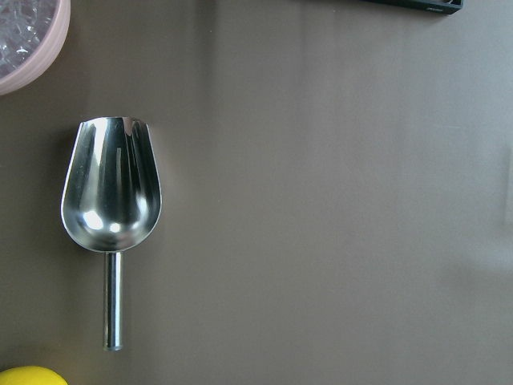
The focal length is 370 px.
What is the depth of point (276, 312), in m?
0.439
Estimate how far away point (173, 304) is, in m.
0.424
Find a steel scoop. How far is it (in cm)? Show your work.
Pixel: (111, 202)
Endpoints: (62, 221), (143, 239)
Span in pixels = √((143 - 62)² + (239 - 221)²) = 83 px
Physical span ≈ 8.1 cm
Depth = focal length · physical span / span in pixels = 370 · 8.1 / 83 = 36.1 cm
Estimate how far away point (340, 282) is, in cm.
44.9
